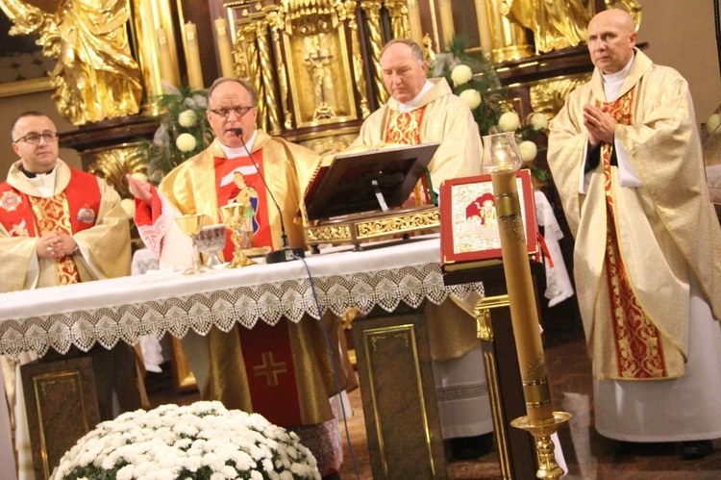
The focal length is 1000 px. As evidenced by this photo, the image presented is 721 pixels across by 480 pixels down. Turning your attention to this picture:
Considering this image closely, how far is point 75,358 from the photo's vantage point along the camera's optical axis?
3766mm

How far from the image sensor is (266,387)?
164 inches

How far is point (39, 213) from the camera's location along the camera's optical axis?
15.9ft

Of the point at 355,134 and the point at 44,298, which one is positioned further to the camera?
the point at 355,134

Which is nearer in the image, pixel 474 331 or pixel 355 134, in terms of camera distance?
pixel 474 331

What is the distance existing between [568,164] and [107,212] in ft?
7.29

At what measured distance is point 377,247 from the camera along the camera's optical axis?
368cm

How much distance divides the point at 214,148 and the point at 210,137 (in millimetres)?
1566

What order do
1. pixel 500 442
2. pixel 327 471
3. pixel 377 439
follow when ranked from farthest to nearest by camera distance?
1. pixel 327 471
2. pixel 377 439
3. pixel 500 442

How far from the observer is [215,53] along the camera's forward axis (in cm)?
726

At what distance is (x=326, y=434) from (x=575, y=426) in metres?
1.23

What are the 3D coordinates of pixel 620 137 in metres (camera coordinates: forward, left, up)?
(4.14, -1.08, 0.43)

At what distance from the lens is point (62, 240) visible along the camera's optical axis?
4.52 metres

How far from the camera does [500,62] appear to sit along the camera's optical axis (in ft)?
21.9

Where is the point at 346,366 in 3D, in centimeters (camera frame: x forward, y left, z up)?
(444, 6, -56)

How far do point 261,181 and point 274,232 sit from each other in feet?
0.89

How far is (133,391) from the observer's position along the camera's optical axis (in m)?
4.25

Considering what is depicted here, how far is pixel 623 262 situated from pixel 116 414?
219 cm

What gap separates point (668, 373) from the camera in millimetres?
4152

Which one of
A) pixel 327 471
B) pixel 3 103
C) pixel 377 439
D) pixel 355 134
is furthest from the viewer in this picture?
pixel 3 103

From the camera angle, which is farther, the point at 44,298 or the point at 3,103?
the point at 3,103

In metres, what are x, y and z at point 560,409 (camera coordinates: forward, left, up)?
(4.99, -1.00, -0.84)

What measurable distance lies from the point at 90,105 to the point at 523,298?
5549mm
